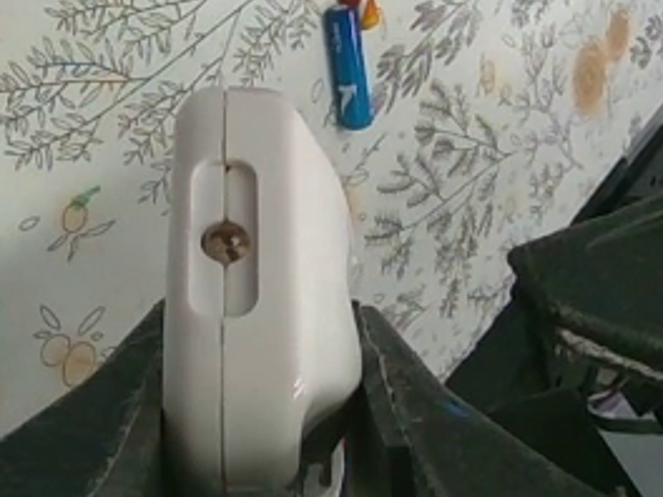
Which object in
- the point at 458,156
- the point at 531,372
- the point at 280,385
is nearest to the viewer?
the point at 280,385

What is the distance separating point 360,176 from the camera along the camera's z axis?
36.4 cm

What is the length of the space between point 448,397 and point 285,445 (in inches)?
0.70

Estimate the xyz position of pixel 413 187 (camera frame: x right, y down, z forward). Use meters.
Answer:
(0.032, -0.025, 0.393)

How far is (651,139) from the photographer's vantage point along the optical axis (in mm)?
598

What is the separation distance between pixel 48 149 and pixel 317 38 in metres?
0.12

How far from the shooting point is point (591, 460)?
0.771 feet

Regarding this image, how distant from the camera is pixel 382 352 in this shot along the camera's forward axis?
120 mm

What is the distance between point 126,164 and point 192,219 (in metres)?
0.17

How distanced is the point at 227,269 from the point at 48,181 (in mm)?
161

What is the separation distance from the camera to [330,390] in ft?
0.35

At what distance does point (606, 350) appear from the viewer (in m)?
0.14

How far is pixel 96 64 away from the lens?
259 millimetres

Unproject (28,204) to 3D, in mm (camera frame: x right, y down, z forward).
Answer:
(-78, -11, 250)

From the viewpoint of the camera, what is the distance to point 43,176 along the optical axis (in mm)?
252

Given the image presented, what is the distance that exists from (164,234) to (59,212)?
0.04 m

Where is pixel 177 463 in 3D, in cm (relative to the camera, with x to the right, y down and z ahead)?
(-1.7, 2.3, 10.8)

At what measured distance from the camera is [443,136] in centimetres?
40.7

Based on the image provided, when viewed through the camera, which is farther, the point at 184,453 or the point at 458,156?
the point at 458,156

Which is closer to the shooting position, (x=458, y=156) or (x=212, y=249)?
(x=212, y=249)

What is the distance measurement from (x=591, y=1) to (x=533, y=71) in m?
0.07

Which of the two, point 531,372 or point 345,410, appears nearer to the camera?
point 345,410

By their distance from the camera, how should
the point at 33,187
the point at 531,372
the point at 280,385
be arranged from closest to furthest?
the point at 280,385 < the point at 33,187 < the point at 531,372
